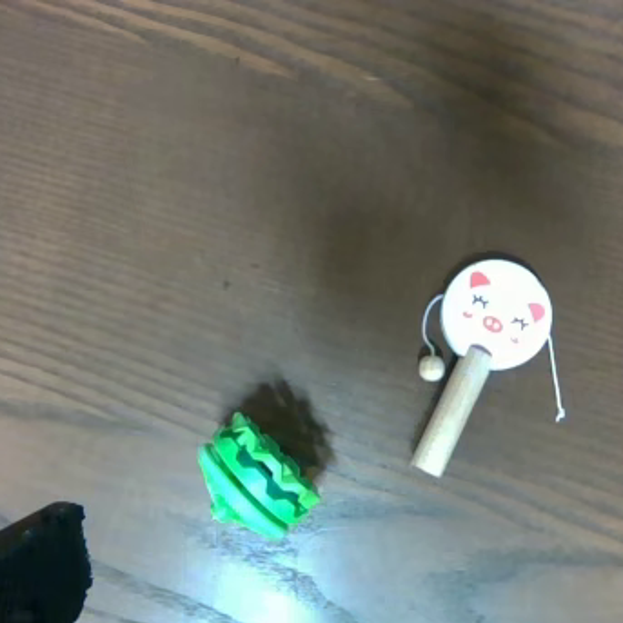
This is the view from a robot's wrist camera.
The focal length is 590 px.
Operator: Does the small green toy @ x=266, y=498 appear on the left or right relative to the tool tip? Reply in plain English.
Robot: Aligning the TCP with the small green toy @ x=266, y=498 requires a shift to the left.
Operator: Along the approach vector, what's the offset from the TCP to the small green toy @ x=266, y=498 in meters? No need to be exact. Reply in plain English.
Robot: The approach-axis offset between the TCP and the small green toy @ x=266, y=498 is 0.10 metres.
